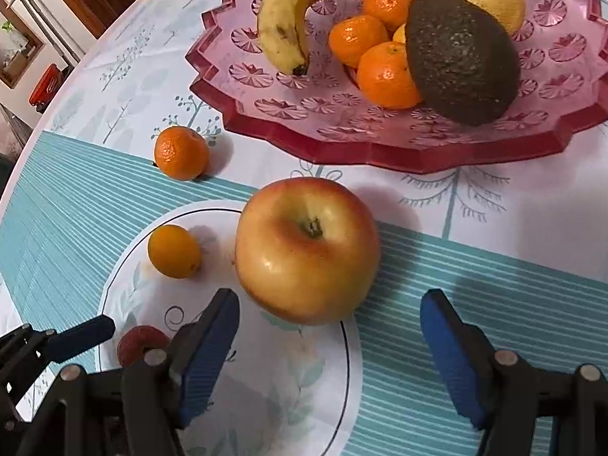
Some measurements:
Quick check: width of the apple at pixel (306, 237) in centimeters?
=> Just about 6.0 cm.
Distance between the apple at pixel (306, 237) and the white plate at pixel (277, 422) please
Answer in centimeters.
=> Close to 10.7 cm.
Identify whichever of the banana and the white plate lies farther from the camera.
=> The banana lies farther out.
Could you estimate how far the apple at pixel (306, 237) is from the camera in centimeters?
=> Somewhere near 12.0 cm.
